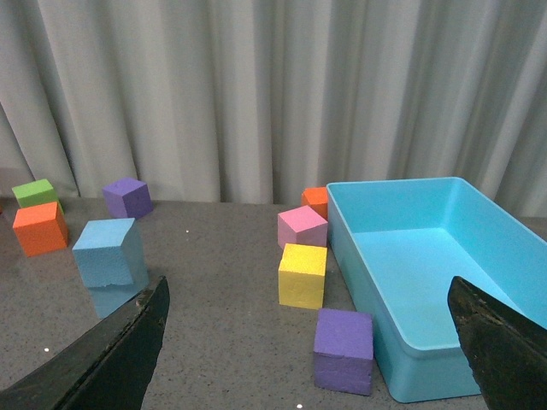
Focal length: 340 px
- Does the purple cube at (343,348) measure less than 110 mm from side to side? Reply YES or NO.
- YES
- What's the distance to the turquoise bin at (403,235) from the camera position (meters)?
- 0.603 m
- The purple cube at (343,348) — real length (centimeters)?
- 8.1 cm
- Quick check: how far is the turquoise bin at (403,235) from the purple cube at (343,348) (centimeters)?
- 32.6 cm
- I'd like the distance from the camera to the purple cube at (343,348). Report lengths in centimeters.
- 33.5 cm
